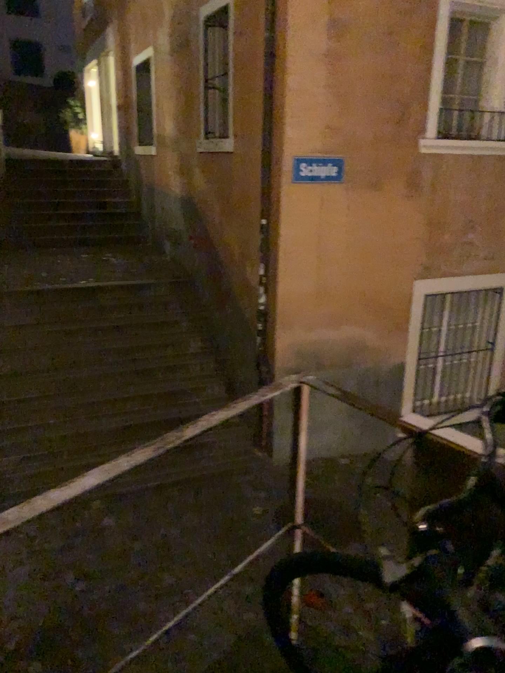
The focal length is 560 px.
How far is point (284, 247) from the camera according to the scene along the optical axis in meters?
5.00

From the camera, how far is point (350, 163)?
16.1 feet

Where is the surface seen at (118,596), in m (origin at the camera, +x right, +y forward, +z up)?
(-0.90, 3.76, -1.81)

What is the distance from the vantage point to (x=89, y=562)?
4.05 m

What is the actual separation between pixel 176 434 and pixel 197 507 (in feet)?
12.9

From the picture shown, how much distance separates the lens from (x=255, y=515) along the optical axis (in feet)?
15.5

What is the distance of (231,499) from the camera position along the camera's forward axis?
16.3ft

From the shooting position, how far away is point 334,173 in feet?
16.0

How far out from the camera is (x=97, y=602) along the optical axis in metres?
3.70

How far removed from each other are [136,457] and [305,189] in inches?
163

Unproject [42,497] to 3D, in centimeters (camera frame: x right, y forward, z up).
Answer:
(-34, 89, -27)

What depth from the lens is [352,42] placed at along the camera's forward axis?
15.1ft

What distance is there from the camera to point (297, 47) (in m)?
4.50

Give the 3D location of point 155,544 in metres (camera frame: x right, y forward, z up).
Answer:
(-0.75, 4.30, -1.67)

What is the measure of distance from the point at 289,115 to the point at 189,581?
12.2 feet
